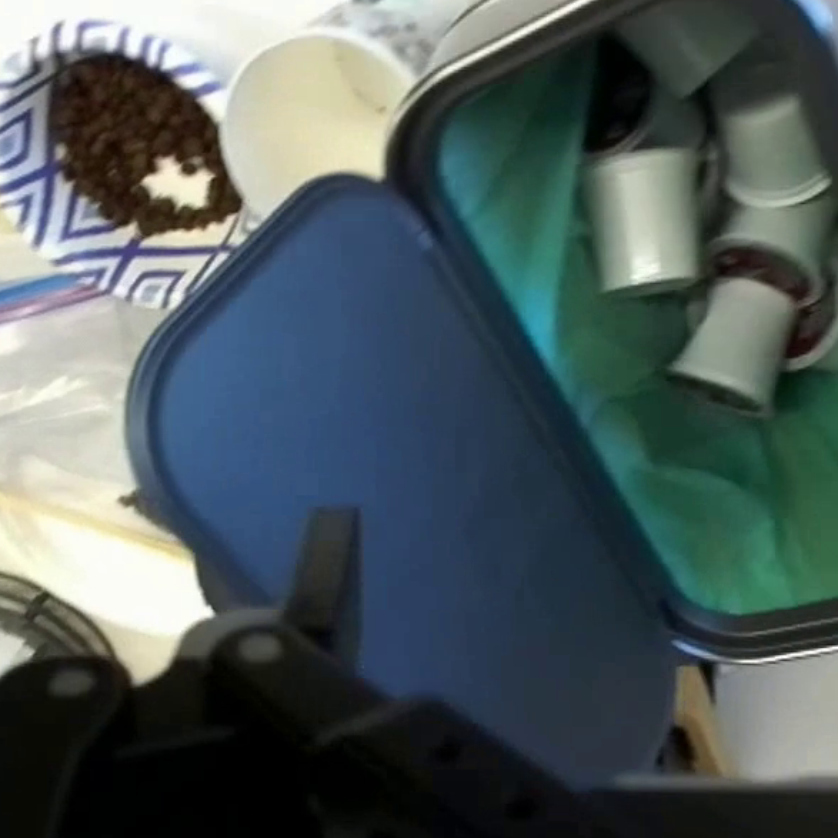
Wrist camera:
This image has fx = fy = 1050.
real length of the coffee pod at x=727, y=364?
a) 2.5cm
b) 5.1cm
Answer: b
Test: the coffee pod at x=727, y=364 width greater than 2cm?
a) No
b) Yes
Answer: b
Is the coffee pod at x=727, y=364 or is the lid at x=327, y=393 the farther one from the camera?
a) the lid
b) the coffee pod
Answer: b
